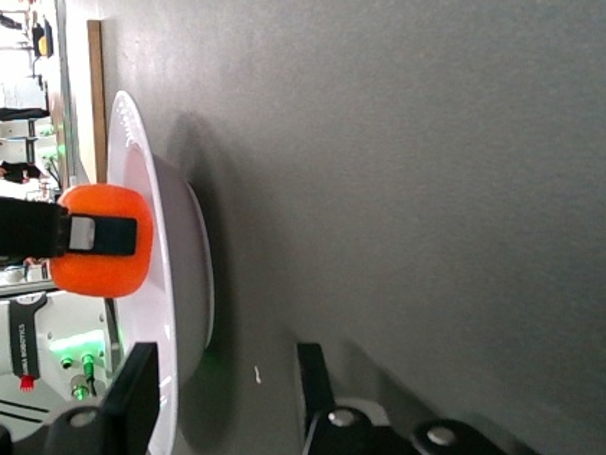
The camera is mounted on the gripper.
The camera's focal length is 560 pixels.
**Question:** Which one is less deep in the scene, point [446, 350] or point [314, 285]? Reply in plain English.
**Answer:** The nearer to the camera, of point [446, 350] and point [314, 285], is point [446, 350].

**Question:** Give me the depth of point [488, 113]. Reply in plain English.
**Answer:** The distance from the camera to point [488, 113] is 0.112 meters.

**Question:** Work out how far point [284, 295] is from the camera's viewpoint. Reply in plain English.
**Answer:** The image puts point [284, 295] at a depth of 0.214 meters.

